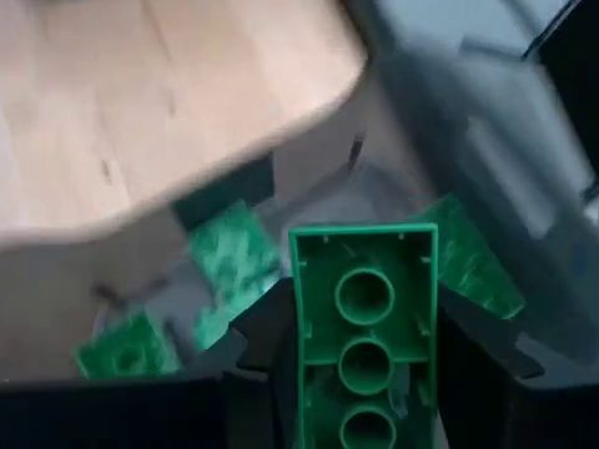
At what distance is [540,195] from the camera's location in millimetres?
163

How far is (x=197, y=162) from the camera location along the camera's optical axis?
23.2 cm

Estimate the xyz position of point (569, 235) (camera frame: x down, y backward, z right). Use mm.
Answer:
(4, -157, 111)

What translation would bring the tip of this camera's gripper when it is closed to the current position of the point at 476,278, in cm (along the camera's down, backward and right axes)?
(0.8, -8.4, 6.8)

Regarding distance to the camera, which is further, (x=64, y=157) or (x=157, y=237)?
(x=64, y=157)

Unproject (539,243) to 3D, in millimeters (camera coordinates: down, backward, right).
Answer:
(9, -171, 107)

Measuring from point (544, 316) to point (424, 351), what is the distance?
0.140 m

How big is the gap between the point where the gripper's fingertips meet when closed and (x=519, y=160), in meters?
0.107

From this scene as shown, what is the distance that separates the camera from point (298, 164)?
0.659 feet

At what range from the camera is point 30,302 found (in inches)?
7.90

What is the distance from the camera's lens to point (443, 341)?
71 mm

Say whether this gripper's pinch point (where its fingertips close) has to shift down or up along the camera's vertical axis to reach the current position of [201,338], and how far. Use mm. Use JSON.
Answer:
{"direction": "down", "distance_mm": 26}

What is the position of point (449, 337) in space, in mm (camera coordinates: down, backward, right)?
(19, -66, 26)

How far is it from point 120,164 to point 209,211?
79mm

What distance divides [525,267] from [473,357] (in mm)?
143

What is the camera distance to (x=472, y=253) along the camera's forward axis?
0.643 ft

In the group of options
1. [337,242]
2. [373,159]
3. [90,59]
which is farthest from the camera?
[90,59]

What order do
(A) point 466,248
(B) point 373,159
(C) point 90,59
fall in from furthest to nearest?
(C) point 90,59
(B) point 373,159
(A) point 466,248

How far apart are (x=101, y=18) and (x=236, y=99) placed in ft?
0.328

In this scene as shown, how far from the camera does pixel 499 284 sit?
0.190 m

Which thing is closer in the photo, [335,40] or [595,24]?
[335,40]

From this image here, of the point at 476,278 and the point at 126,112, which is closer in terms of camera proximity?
the point at 476,278

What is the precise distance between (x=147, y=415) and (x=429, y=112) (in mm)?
190

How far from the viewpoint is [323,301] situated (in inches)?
3.01

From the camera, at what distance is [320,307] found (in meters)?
0.076

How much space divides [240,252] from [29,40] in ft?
0.635

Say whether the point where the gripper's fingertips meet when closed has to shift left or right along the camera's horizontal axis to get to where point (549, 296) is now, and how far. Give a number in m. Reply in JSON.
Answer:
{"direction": "right", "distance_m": 0.092}
